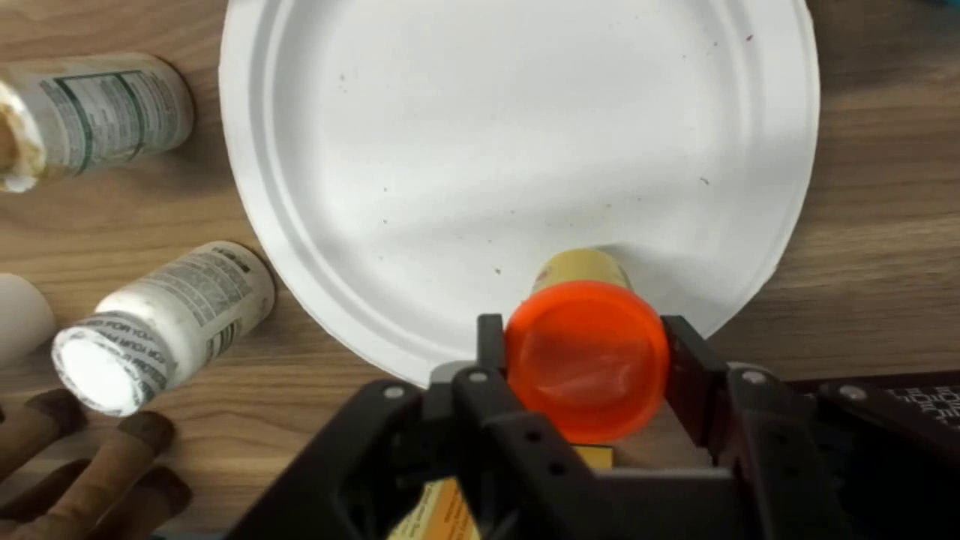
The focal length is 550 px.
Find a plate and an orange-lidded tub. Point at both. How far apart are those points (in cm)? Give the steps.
Plate: pixel (487, 98), depth: about 21.0 cm
Orange-lidded tub: pixel (587, 360), depth: about 15.3 cm
Gap across the image: about 9.5 cm
Depth gap = 21.0 - 15.3 = 5.7 cm
Straight-line distance = sqrt(gap across the image^2 + depth gap^2) = sqrt(9.5^2 + 5.7^2) = 11.1 cm
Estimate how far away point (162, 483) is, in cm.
34.8
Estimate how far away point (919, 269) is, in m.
0.200
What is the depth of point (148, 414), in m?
0.336
